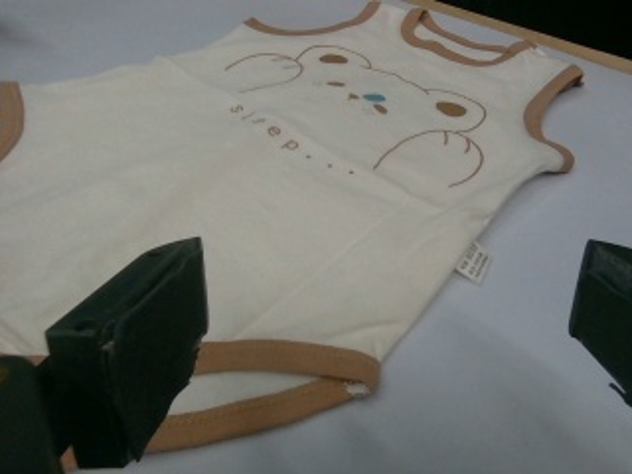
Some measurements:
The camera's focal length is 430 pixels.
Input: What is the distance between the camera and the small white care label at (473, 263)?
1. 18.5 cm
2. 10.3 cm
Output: 1. 18.5 cm
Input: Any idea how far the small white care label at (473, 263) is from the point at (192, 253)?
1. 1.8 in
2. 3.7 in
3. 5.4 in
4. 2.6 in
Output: 3. 5.4 in
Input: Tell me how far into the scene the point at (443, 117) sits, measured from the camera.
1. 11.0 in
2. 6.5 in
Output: 1. 11.0 in
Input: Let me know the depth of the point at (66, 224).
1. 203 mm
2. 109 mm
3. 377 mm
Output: 1. 203 mm
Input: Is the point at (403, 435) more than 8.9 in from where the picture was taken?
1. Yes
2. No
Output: 2. No
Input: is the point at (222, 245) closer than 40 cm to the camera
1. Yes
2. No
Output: 1. Yes
